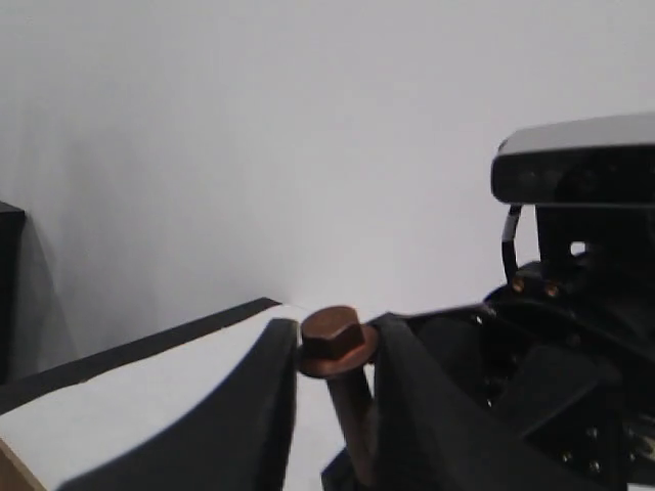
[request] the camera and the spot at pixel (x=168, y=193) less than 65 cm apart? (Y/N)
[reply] N
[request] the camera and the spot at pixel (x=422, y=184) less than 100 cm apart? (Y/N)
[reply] Y
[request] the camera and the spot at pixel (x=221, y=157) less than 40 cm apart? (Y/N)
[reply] N
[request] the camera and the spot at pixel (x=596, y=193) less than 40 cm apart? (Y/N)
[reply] Y
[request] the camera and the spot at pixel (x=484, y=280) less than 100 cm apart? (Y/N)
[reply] Y
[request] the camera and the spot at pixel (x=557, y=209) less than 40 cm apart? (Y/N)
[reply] Y
